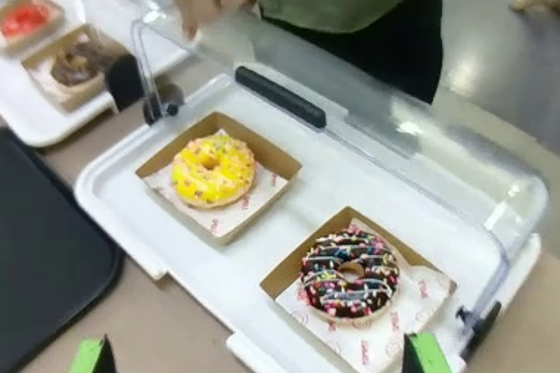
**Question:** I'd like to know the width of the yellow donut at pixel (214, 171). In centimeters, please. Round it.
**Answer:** Approximately 9 cm.

